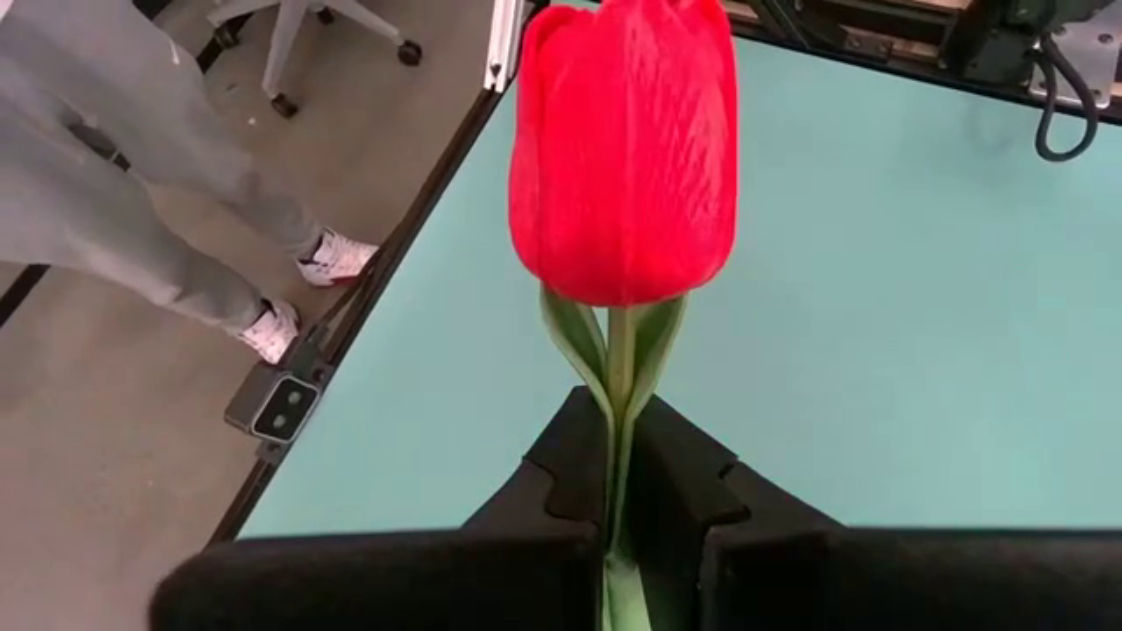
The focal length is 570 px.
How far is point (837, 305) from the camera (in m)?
0.397
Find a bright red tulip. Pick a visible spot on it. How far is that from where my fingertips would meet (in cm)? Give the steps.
Where the fingertips would meet: at (627, 412), depth ≈ 10.9 cm
Bright red tulip: at (624, 139), depth ≈ 7.9 cm
Forward = object depth - fingertip depth = 7.9 - 10.9 = -3.0 cm
Right of the fingertips ≈ -0.3 cm
Down from the fingertips ≈ -4.3 cm
Distance = sqrt(forward^2 + right^2 + down^2) = sqrt((-3.0)^2 + (-0.3)^2 + (-4.3)^2) = 5.3 cm
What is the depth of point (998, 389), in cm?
36.3
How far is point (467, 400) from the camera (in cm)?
40.6
